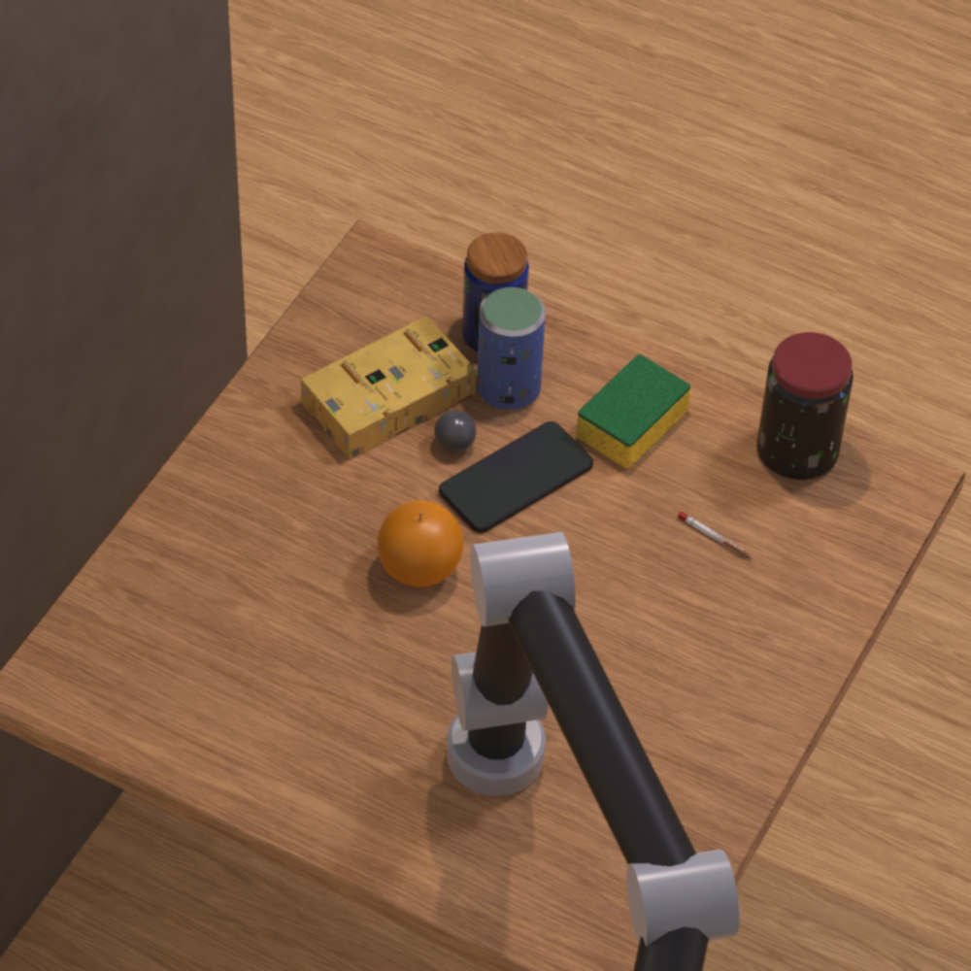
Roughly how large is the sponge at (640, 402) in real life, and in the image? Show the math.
Physical span ≈ 11.2 cm
Endpoints: (594, 448), (671, 372)
Span in the image = √((671 − 594)² + (448 − 372)²) = 108 px
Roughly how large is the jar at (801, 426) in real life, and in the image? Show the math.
Physical span ≈ 15.4 cm
Endpoints: (794, 479), (816, 333)
Span in the image = √((816 − 794)² + (479 − 333)²) = 148 px
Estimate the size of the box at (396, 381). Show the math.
Physical span ≈ 16.2 cm
Endpoints: (319, 422), (458, 350)
Span in the image = √((458 − 319)² + (422 − 350)²) = 157 px
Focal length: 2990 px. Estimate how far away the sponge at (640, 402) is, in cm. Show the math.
Depth = focal length × physical span ÷ span in the image = 2990 × 11.2 ÷ 108 = 310.1 cm
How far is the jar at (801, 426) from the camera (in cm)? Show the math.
Depth = focal length × physical span ÷ span in the image = 2990 × 15.4 ÷ 148 = 311.1 cm
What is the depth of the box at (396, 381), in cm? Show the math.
Depth = focal length × physical span ÷ span in the image = 2990 × 16.2 ÷ 157 = 308.5 cm
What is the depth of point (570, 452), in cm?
300.9
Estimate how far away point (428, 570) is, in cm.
286.1
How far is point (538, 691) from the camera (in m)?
2.670
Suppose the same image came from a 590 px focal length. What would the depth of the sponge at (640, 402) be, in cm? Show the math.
Depth = focal length × physical span ÷ span in the image = 590 × 11.2 ÷ 108 = 61.2 cm
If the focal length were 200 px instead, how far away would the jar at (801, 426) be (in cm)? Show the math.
Depth = focal length × physical span ÷ span in the image = 200 × 15.4 ÷ 148 = 20.8 cm
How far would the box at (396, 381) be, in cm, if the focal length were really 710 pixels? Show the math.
Depth = focal length × physical span ÷ span in the image = 710 × 16.2 ÷ 157 = 73.3 cm
